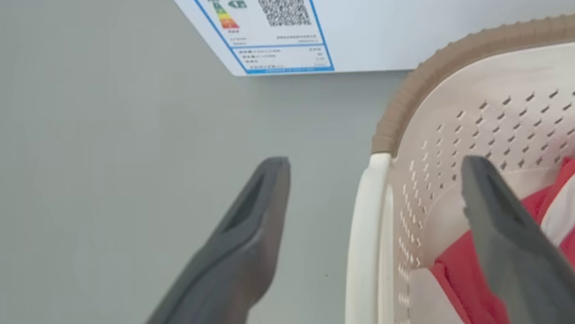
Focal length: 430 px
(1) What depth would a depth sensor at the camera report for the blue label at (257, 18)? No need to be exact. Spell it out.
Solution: Twenty-eight centimetres.
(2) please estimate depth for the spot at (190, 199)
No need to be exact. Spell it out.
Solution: Thirty-six centimetres.
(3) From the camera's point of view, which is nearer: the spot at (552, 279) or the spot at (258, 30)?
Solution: The spot at (552, 279).
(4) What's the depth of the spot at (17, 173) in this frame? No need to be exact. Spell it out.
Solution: Forty-two centimetres.
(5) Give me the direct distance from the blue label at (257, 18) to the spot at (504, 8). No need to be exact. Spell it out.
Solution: Sixteen centimetres.
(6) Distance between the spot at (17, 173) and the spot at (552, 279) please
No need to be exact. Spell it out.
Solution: Forty-five centimetres.
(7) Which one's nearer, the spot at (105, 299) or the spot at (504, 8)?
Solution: The spot at (504, 8).
